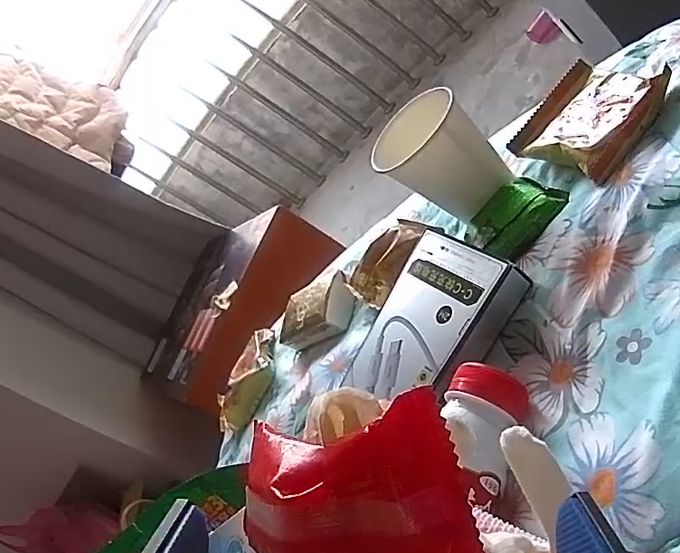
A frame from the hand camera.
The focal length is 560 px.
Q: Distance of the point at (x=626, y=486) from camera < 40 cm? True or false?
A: true
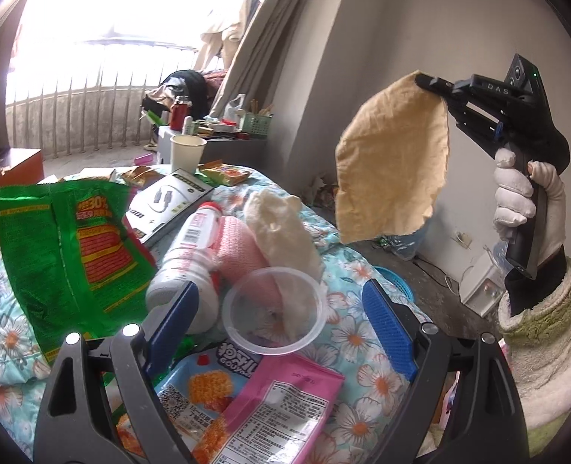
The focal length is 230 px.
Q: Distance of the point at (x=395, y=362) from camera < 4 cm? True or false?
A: false
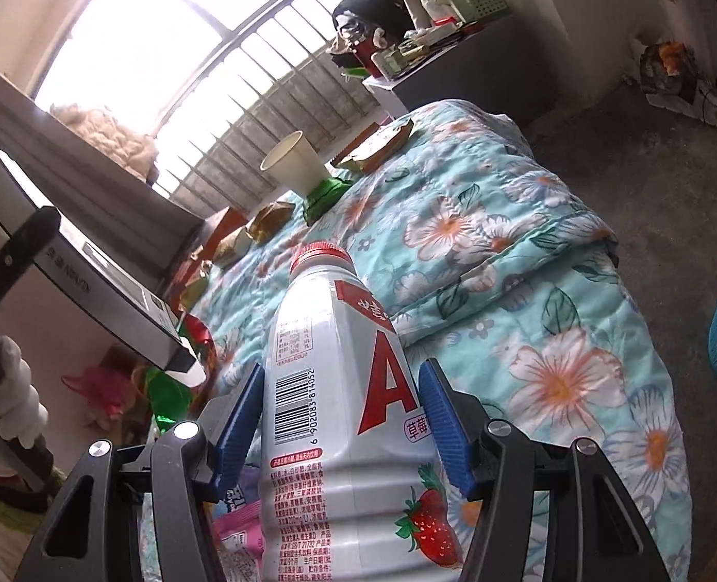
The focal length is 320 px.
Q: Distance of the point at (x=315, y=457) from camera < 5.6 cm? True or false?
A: false
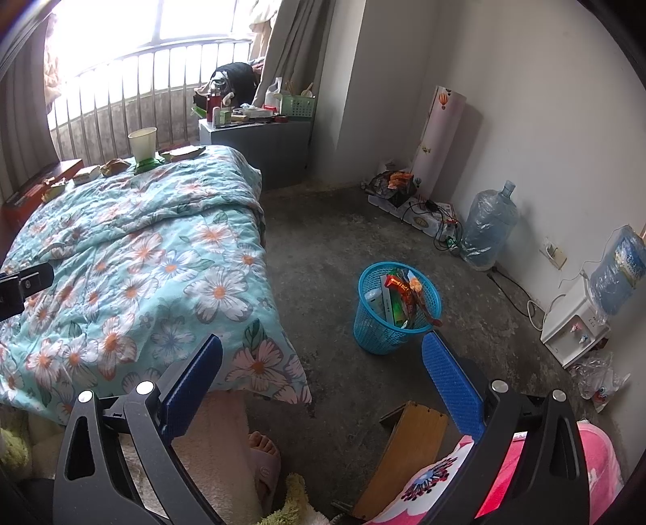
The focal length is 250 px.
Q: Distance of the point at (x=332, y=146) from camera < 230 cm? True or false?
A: true
